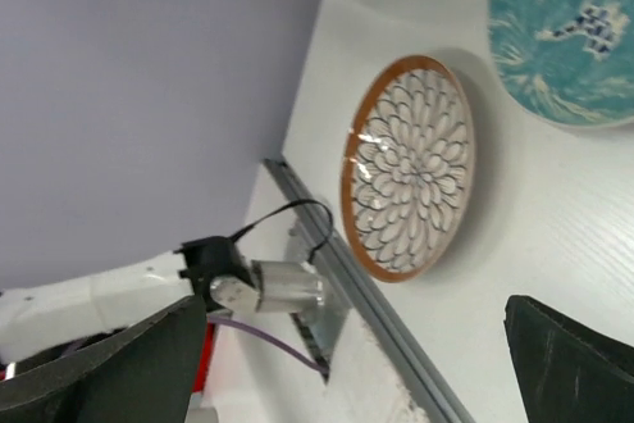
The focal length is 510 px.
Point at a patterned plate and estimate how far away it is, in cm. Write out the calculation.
Location: (409, 151)
Edge pixels: (392, 281), (423, 57)
Apparent size = sqrt((423 - 392)^2 + (281 - 57)^2) = 226 px
Actual size ≈ 19.5 cm
Depth = focal length * actual size / apparent size = 510 * 19.5 / 226 = 44.0 cm
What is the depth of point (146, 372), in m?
0.108
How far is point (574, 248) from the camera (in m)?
0.326
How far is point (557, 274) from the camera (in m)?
0.335
